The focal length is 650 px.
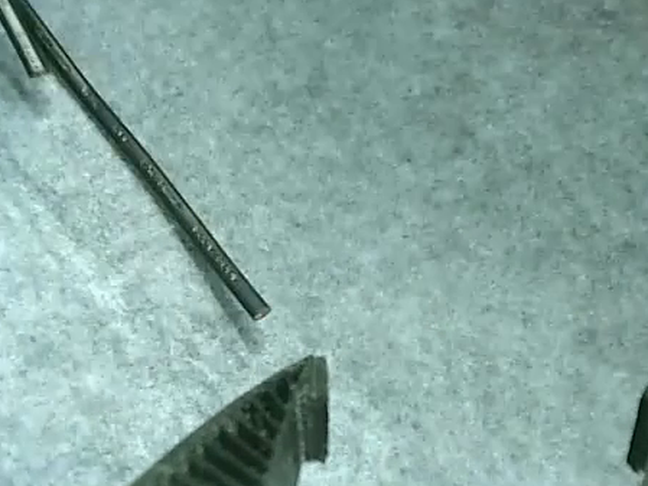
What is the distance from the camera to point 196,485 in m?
0.091

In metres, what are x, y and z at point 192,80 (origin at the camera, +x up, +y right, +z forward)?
(0.049, -0.039, 0.200)

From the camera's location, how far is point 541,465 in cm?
16.4

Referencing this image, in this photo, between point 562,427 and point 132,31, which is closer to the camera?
point 562,427

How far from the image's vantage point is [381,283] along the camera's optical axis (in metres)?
0.179

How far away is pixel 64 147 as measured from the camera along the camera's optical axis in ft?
0.635

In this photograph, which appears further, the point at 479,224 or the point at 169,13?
the point at 169,13

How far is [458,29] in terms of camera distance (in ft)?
0.667

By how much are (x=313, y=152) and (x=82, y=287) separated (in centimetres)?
7.3

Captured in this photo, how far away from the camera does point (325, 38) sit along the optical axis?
20.3 centimetres

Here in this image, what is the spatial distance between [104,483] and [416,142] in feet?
0.405

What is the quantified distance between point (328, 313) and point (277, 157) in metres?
0.049

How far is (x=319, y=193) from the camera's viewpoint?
188mm

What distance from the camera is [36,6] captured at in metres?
0.208

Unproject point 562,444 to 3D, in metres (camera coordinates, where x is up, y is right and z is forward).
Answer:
(-0.053, 0.062, 0.165)
